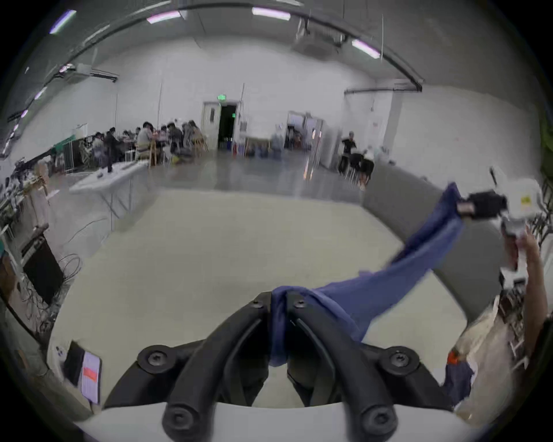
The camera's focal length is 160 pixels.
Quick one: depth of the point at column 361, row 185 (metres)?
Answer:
4.871 metres, roughly.
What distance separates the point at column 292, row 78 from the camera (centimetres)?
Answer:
510.9 centimetres from the camera.
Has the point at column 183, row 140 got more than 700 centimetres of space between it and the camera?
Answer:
no
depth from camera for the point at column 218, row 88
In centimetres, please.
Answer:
Its depth is about 481.0 centimetres.
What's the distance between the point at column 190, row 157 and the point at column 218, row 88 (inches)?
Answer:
Around 136.1 inches, point to point.
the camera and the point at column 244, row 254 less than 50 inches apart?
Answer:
yes
